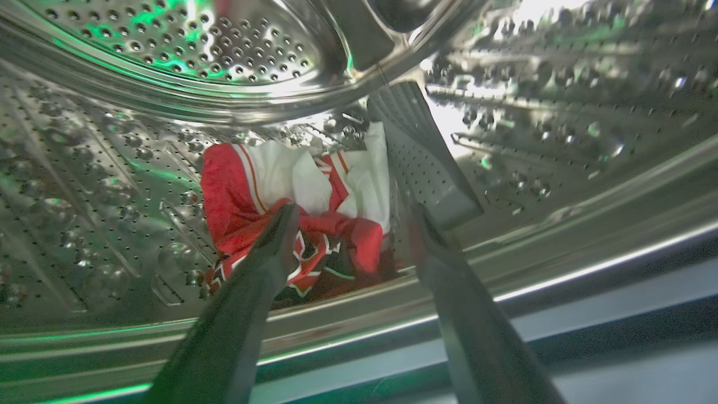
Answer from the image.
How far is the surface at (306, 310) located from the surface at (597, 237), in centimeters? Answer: They're about 15.0 centimeters apart.
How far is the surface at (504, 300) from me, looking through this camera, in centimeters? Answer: Its depth is about 12.8 centimeters.
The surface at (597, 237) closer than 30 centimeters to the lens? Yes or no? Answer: Yes
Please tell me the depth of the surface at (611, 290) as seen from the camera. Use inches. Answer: Roughly 4.3 inches from the viewpoint.
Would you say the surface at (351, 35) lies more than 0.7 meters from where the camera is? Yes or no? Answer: No
